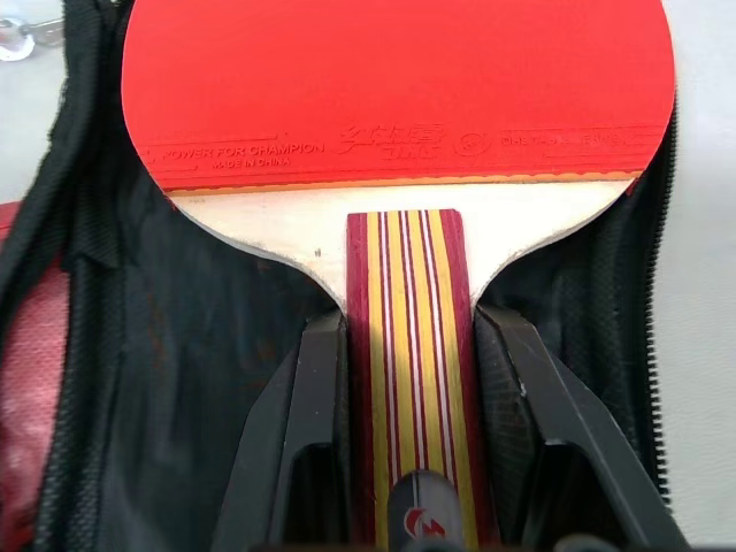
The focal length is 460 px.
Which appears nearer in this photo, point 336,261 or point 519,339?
point 519,339

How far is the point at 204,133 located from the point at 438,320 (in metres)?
0.07

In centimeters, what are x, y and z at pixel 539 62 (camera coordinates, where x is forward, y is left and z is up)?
(11.4, -4.6, 5.4)

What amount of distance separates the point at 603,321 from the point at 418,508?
7.0 centimetres

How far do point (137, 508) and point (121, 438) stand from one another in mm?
16

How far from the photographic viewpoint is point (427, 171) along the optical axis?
0.354ft

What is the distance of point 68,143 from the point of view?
0.13m

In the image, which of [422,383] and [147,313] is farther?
[147,313]

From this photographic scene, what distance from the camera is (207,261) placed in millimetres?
124

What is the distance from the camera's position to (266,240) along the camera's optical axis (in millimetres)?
106

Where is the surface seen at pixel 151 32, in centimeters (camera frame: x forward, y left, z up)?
(11.9, 5.6, 6.5)

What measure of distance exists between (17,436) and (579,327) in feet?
0.45

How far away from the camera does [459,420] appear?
0.08m

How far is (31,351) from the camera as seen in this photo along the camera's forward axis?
0.361ft

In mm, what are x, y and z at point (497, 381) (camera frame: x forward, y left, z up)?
(73, -22, -17)

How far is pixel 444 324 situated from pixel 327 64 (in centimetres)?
7.3

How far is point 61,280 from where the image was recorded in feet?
0.39

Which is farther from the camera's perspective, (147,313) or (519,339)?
(147,313)

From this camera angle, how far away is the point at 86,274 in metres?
0.12

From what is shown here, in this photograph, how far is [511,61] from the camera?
4.51 inches

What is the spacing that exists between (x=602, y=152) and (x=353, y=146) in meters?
0.06
